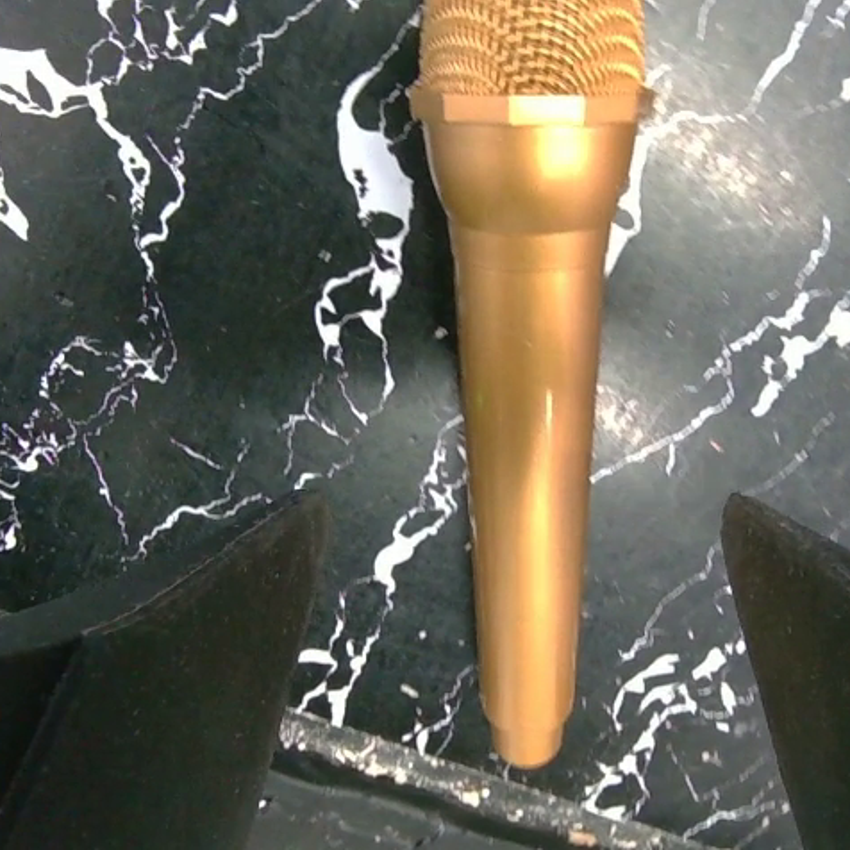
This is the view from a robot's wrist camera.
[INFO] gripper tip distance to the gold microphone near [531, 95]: 3.2in
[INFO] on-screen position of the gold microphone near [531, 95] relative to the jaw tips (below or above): above
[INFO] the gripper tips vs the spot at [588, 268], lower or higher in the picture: lower
